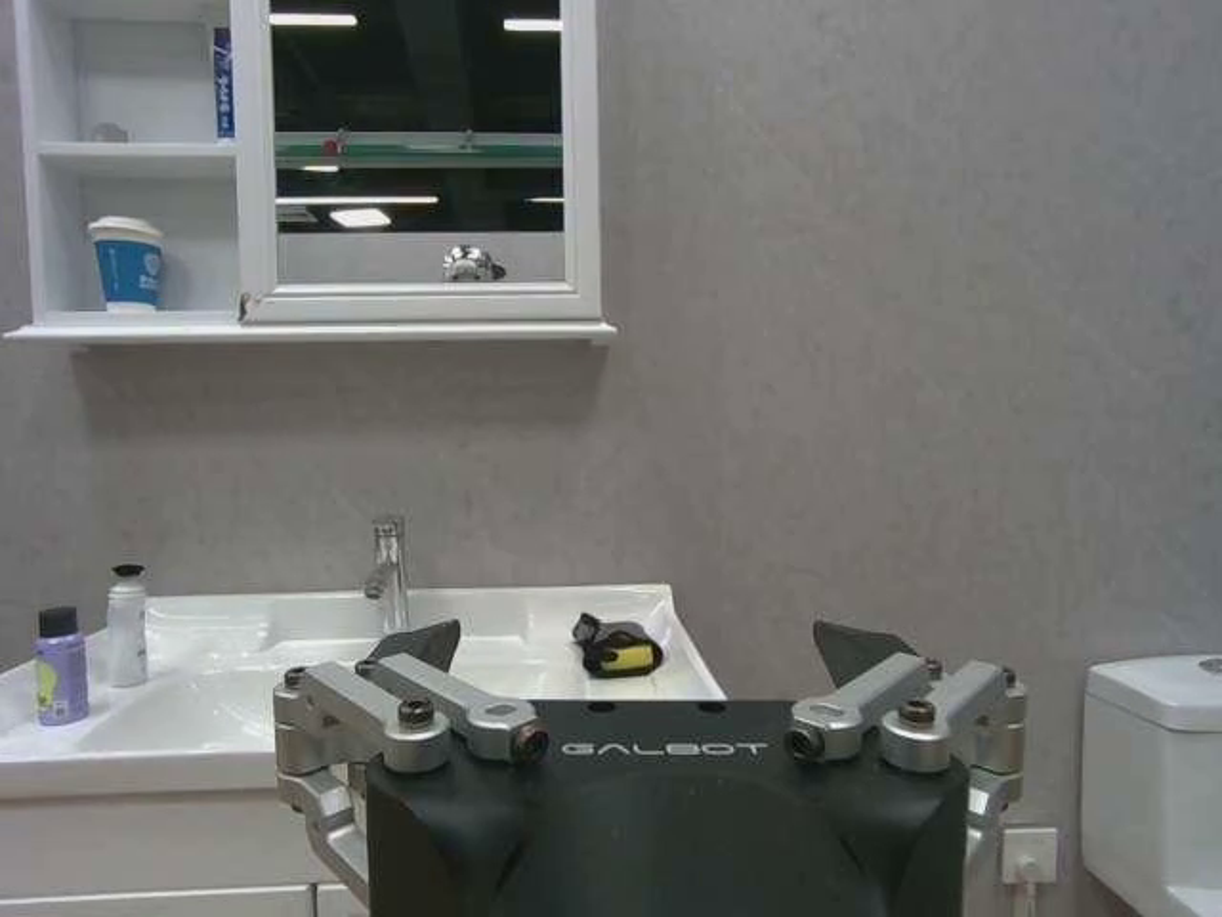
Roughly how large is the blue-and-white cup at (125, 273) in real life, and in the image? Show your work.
Real size: about 12.3 cm
Edge pixels: (125, 218), (125, 310)
Size in the image = 310 - 218 = 92 px
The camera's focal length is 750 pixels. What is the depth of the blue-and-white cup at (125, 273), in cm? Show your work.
Depth = focal length * real size / size in the image = 750 * 12.3 / 92 = 100.3 cm
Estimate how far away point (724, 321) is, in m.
1.15
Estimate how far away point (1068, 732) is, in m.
1.21
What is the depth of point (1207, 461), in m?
1.21
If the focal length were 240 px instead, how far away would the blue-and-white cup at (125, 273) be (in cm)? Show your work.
Depth = focal length * real size / size in the image = 240 * 12.3 / 92 = 32.1 cm
